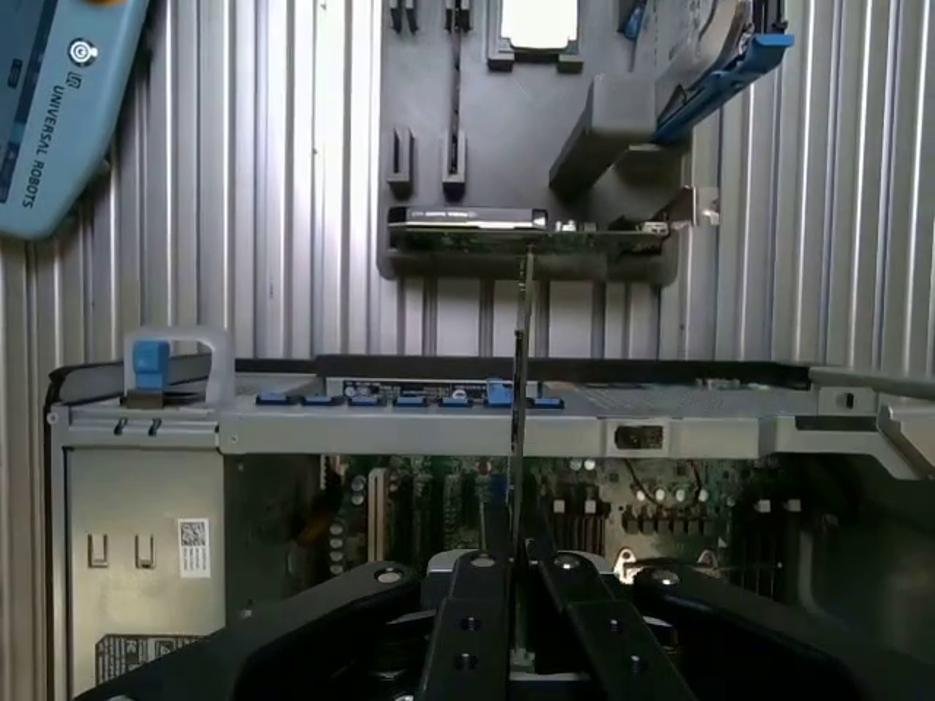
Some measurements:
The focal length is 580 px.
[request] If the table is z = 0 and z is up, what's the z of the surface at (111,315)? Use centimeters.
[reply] 0.0 cm
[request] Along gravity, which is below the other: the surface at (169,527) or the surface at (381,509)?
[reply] The surface at (381,509)
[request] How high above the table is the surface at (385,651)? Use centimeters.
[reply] 30.7 cm
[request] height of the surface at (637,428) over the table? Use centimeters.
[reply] 17.0 cm
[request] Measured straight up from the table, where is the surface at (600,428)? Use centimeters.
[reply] 17.0 cm
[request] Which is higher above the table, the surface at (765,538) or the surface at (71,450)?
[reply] The surface at (71,450)
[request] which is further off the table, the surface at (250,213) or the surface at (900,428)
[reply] The surface at (900,428)
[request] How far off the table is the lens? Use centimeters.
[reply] 40.5 cm
